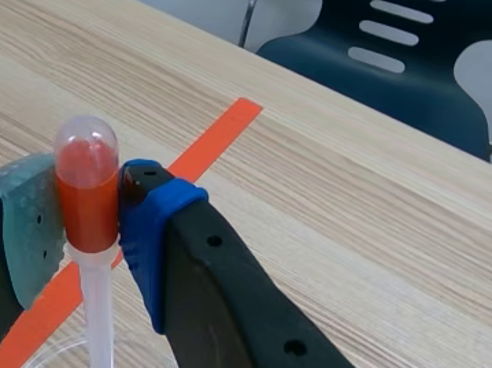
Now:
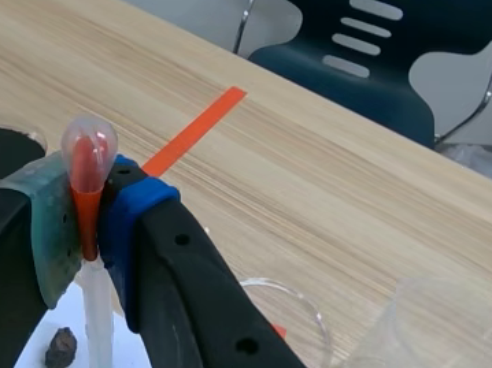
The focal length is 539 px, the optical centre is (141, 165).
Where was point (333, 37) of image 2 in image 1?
[361, 25]
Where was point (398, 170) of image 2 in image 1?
out of view
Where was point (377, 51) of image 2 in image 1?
[415, 40]
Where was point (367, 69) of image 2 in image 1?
[403, 62]
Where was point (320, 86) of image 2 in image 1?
[345, 86]
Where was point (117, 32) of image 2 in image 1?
[68, 18]
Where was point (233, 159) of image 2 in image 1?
[244, 224]
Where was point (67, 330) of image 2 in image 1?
out of view
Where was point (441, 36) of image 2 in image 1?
out of view
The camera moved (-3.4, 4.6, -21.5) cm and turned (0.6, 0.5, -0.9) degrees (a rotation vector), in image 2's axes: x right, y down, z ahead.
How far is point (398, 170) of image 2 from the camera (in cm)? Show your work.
Match in image 1: out of view, so can't triangulate
Depth by eye ~ 56.5 cm
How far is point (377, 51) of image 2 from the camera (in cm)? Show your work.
Match in image 1: (415, 40)
Lens distortion: small
Corrected for the turn = (415, 40) rotated by (-0.6, -0.5, 0.9) degrees = (410, 51)
Shift in x = 410 - 377 = 33 px
Pixels from centre = 410 - 141 = 269 px
Depth = (focal length * move right - pixels from centre * move ahead) / shift = (539 * (-3.4) - 269 * (-21.5)) / 33 = (-1832.6 - (-5783.5)) / 33 = 3950.9 / 33 = 119.7 cm
